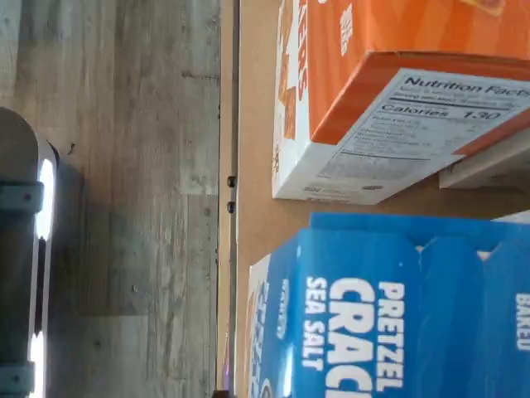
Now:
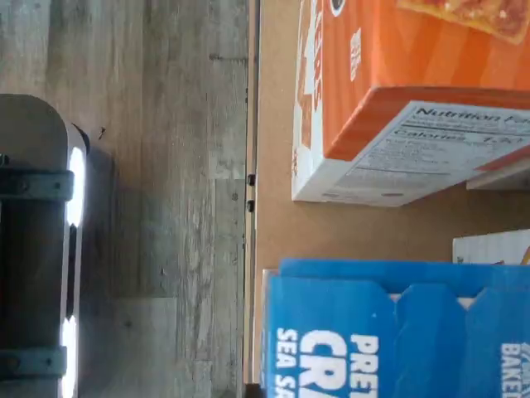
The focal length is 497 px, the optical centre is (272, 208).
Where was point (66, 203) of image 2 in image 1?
[36, 215]
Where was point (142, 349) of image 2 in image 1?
[111, 369]
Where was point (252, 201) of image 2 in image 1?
[232, 203]
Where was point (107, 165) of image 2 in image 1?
[76, 180]
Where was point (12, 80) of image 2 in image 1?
out of view
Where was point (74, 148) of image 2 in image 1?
[45, 160]
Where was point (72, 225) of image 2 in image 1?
[41, 239]
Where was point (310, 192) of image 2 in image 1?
[292, 186]
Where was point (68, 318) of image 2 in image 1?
[36, 333]
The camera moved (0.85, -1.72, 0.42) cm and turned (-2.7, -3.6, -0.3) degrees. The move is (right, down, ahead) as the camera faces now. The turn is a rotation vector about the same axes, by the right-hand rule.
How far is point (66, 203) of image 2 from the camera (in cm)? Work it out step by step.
In image 1: (36, 215)
Lens distortion: small
Corrected for the turn = (36, 215) rotated by (2.7, 3.6, 0.3) degrees = (73, 191)
Shift in y = 191 − 203 = -12 px
Pixels from centre = 191 − 208 = -17 px
Depth = (focal length × move down − pixels from centre × move ahead) ÷ shift = (497 × (-1.72) − (-17) × 0.42) ÷ (-12) = (-854.84 − (-7.14)) ÷ (-12) = -847.7 ÷ (-12) = 70.6 cm
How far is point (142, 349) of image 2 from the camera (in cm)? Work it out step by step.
In image 1: (111, 369)
Lens distortion: small
Corrected for the turn = (111, 369) rotated by (2.7, 3.6, 0.3) degrees = (146, 340)
Shift in y = 340 − 349 = -9 px, too small to triangulate
Depth ≈ 100.7 cm
